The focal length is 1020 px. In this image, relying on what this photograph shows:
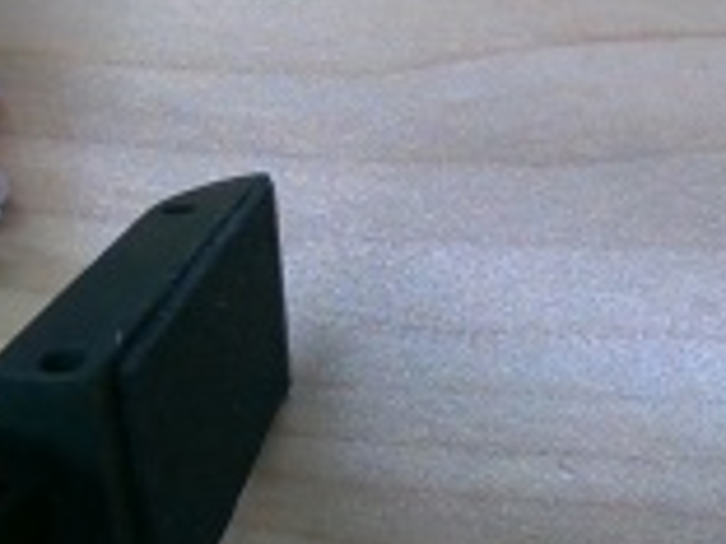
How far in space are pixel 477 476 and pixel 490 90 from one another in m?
0.045

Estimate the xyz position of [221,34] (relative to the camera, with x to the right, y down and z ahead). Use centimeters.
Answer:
(-1.7, -2.9, 12.7)

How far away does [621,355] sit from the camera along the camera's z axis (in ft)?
0.334

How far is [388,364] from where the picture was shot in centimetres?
10.6

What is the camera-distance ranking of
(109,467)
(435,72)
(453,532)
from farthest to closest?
(435,72) → (453,532) → (109,467)

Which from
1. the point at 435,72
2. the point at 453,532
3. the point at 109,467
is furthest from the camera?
the point at 435,72

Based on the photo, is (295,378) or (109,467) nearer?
(109,467)

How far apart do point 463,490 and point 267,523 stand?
1.9 centimetres

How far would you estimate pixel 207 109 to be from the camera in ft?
0.402

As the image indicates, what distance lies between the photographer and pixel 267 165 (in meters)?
0.118

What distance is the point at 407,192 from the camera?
4.48 inches

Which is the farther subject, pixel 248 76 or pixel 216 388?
pixel 248 76

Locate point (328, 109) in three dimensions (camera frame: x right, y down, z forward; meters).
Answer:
(-0.004, -0.019, 0.120)

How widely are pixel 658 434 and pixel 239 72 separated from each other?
0.065 m

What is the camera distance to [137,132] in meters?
0.122

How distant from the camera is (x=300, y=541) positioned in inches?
3.94

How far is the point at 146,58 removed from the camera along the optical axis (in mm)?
127

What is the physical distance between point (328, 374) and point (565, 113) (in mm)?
40

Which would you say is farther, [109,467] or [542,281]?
[542,281]

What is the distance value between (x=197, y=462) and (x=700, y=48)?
79 millimetres

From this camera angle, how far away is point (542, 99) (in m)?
0.116

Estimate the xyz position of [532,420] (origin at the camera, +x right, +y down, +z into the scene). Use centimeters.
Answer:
(1.7, 1.5, 10.1)
